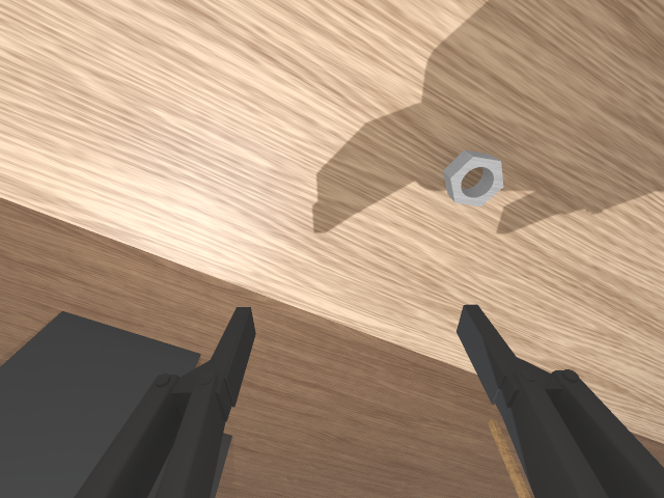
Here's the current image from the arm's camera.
### What's the depth to the nut at (481, 187) in cm? Round it. Use a full sentence.
From the viewpoint of this photo, the nut at (481, 187) is 17 cm away.

### What is the distance between the camera and the point at (656, 319) in cm? Round it. Use a full sentence.
The range from the camera to the point at (656, 319) is 23 cm.

### As seen in the photo, which lies farther from the camera: the point at (98, 84) or the point at (89, 205)? Use a full sentence.
In terms of distance to the camera, between the point at (98, 84) and the point at (89, 205) the larger belongs to the point at (89, 205).

